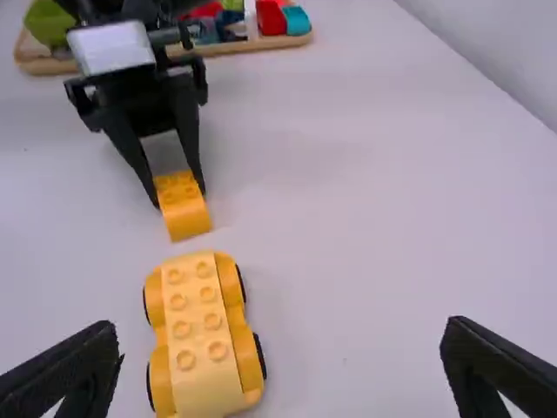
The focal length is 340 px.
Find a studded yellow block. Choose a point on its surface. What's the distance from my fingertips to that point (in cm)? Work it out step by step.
Where the fingertips would meet: at (282, 338), depth ~ 9.5 cm
Studded yellow block: at (184, 211), depth ~ 25.2 cm
Ahead = object depth - fingertip depth = 25.2 - 9.5 = 15.7 cm
Right of the fingertips ~ -7.1 cm
Down from the fingertips ~ -3.6 cm
Distance = sqrt(ahead**2 + right**2 + down**2) = sqrt(15.7**2 + (-7.1)**2 + (-3.6)**2) = 17.6 cm
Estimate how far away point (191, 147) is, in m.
0.26
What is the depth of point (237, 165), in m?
0.31
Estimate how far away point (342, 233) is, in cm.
26.8
